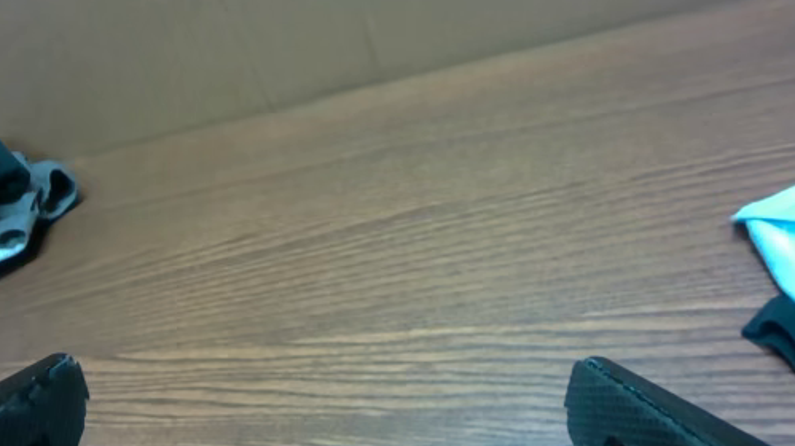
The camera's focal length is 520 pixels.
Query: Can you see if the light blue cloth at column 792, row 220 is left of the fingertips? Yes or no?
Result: no
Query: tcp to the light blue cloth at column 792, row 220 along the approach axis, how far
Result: Roughly 16.7cm ahead of the tips.
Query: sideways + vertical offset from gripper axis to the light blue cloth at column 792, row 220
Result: Move the gripper 24.3cm to the right and 5.2cm down.
